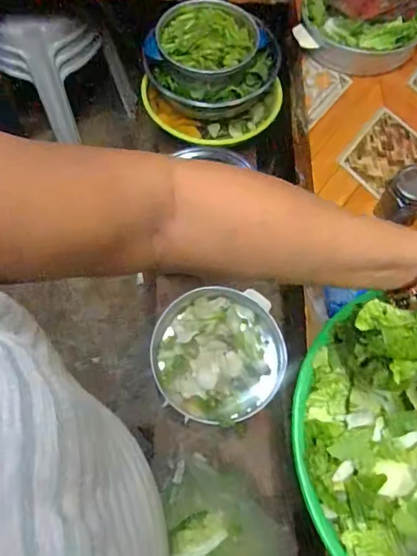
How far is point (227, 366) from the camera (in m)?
0.80
